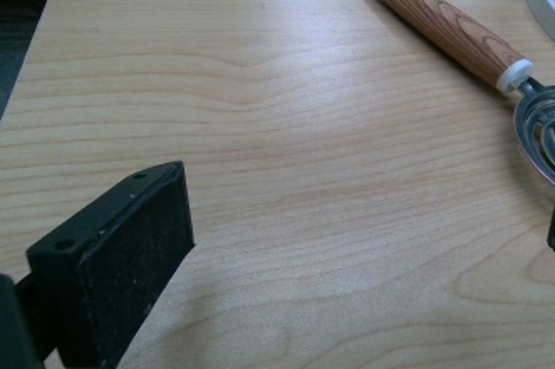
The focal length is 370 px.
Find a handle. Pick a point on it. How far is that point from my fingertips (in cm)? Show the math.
Where the fingertips would meet: at (364, 174), depth ≈ 11.2 cm
Handle: at (478, 49), depth ≈ 17.0 cm
Ahead = object depth − fingertip depth = 17.0 − 11.2 = 5.8 cm
Right of the fingertips ≈ 5.9 cm
Down from the fingertips ≈ -5.8 cm
Total distance = √(ahead² + right² + down²) = √(5.8² + 5.9² + (-5.8)²) = 10.1 cm
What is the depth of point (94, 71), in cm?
15.4
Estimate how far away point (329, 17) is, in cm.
20.0
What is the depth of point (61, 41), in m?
0.163
